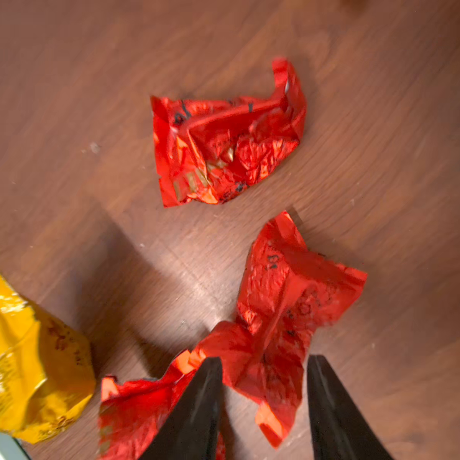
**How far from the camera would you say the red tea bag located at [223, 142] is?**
approximately 12.4 cm

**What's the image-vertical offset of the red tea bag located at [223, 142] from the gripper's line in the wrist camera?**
6.6 cm up

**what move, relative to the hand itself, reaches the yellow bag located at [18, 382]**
9.4 cm left, 0.5 cm down and 0.1 cm back

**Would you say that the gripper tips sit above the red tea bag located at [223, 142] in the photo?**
no

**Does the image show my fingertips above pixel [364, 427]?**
yes

